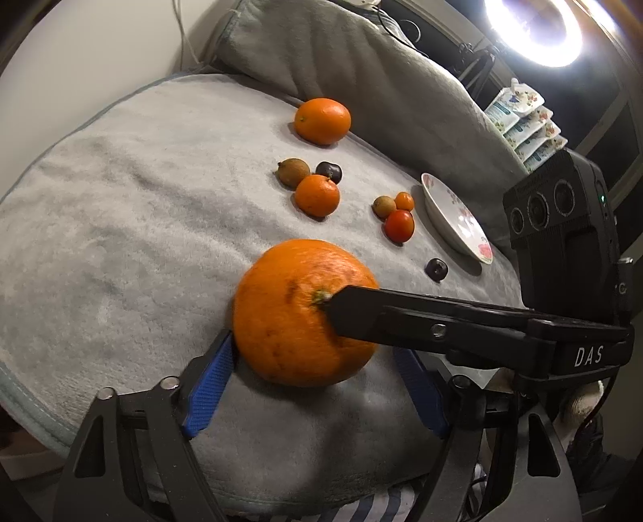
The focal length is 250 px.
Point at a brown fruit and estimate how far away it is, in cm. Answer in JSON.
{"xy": [293, 172], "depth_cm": 20.0}
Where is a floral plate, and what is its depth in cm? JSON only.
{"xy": [442, 217], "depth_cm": 28.5}
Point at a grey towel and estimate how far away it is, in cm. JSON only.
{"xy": [120, 240], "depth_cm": 10.2}
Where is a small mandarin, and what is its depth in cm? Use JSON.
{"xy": [317, 195], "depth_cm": 18.7}
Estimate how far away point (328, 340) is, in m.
0.087
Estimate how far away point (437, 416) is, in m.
0.059
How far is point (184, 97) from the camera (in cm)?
21.0
